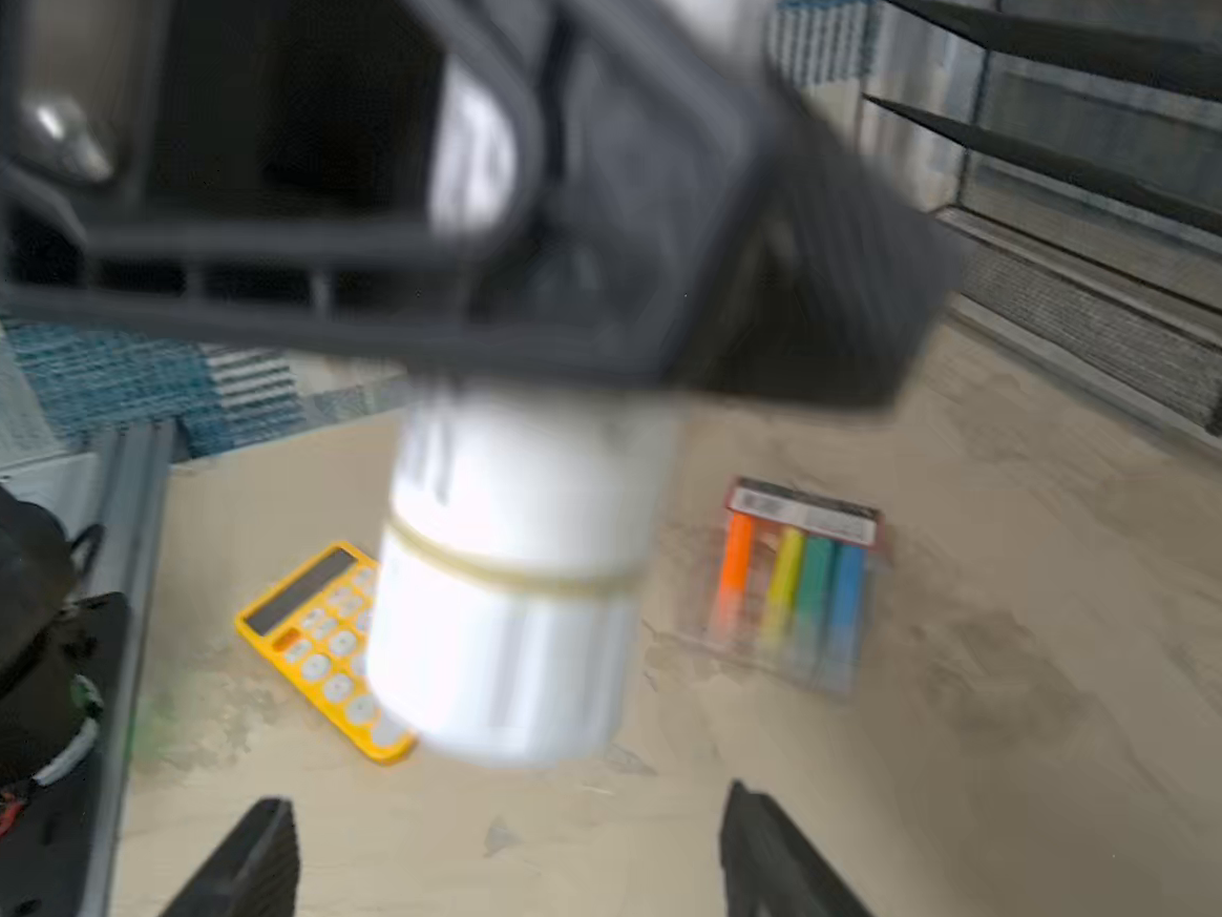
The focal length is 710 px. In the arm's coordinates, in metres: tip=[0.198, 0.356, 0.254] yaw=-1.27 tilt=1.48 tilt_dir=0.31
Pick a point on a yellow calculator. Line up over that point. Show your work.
Yellow calculator: at (303, 625)
Going straight down, the gripper lands at: (505, 845)
Gap right in the picture: about -0.134 m
Gap up in the picture: about 0.248 m
Picture right, in the arm's axes = (cos(yaw), sin(yaw)) = (cos(-1.27), sin(-1.27)) = (0.296, -0.955)
Picture up, in the arm's axes = (-sin(yaw), cos(yaw)) = (0.955, 0.296)
Move = gap right * picture right + gap up * picture up = -0.134 * (0.296, -0.955) + 0.248 * (0.955, 0.296) = (0.197, 0.201) m
New position = tip + move = (0.198, 0.356) + (0.197, 0.201) = (0.395, 0.557) m
Distance to move = sqrt(0.197^2 + 0.201^2) = 0.281 m
Lined up to begin with (within 0.02 m)? 0.281 >= 0.02, so no
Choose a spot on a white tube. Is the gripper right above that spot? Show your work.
White tube: at (534, 472)
Going straight down, the gripper lands at: (505, 845)
Gap right in the picture: about 0.007 m
Gap up in the picture: about -0.008 m, after correcting for the viewing angle (in raw pixels, the point is above the landing spot)
Picture right, in the arm's axes = (cos(yaw), sin(yaw)) = (cos(-1.27), sin(-1.27)) = (0.296, -0.955)
Picture up, in the arm's axes = (-sin(yaw), cos(yaw)) = (0.955, 0.296)
Move = gap right * picture right + gap up * picture up = 0.007 * (0.296, -0.955) + (-0.008) * (0.955, 0.296) = (-0.006, -0.009) m
New position = tip + move = (0.198, 0.356) + (-0.006, -0.009) = (0.192, 0.347) m
Distance to move = sqrt((-0.006)^2 + (-0.009)^2) = 0.011 m
Lined up (within 0.02 m)? 0.011 < 0.02, so yes
